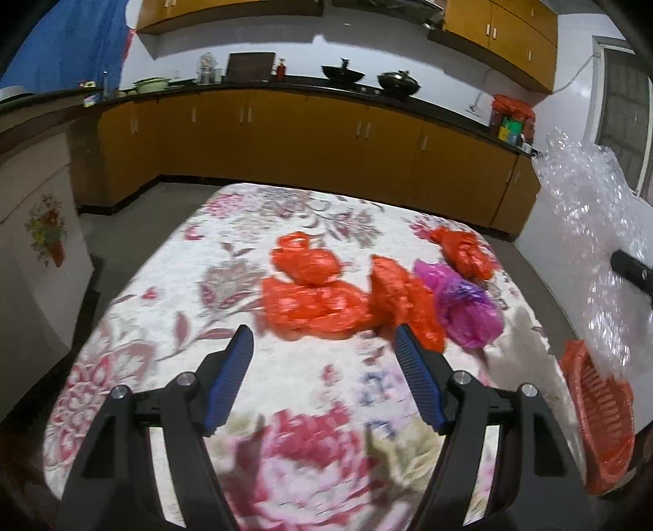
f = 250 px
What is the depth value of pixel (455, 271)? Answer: about 34.1 cm
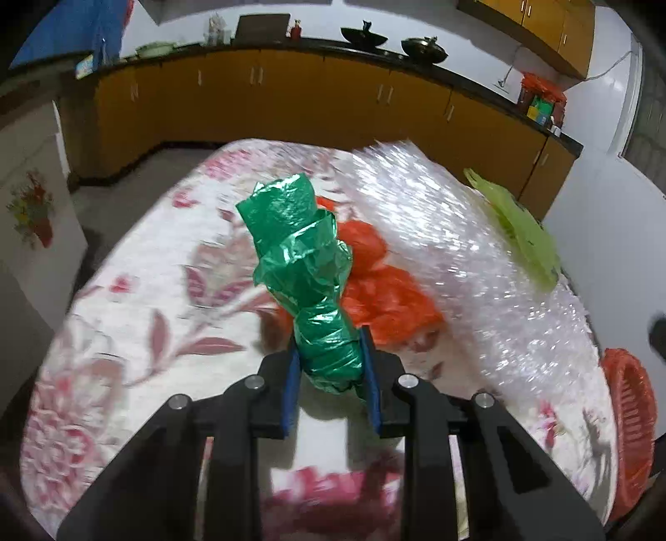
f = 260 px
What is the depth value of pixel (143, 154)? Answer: about 126.5 cm
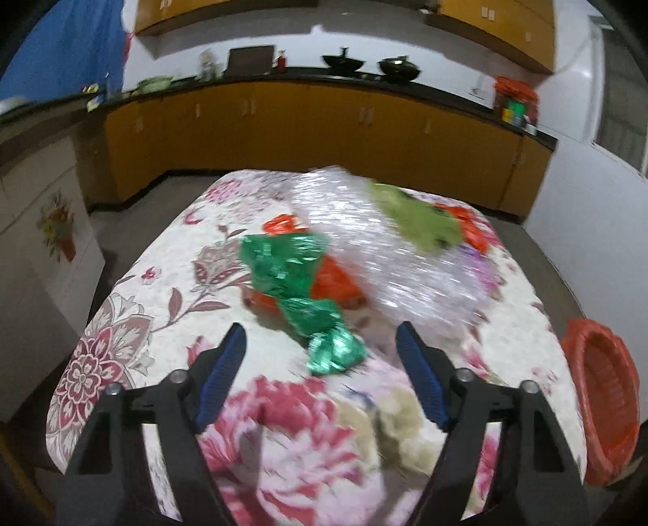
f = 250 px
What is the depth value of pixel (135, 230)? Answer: about 113.8 cm
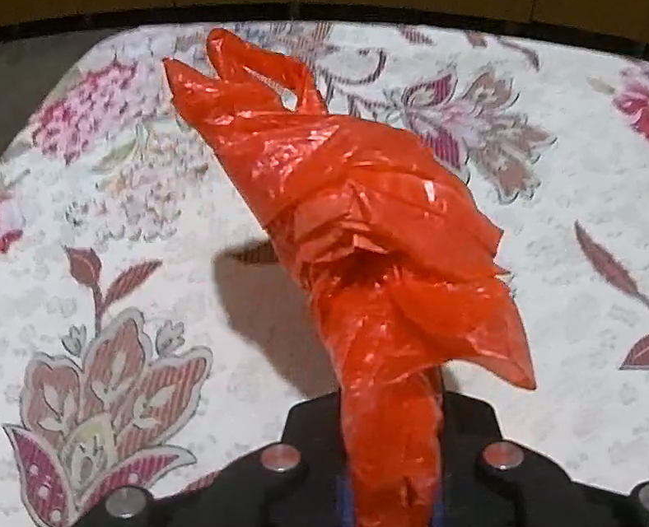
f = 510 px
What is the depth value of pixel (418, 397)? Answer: about 8.8 cm
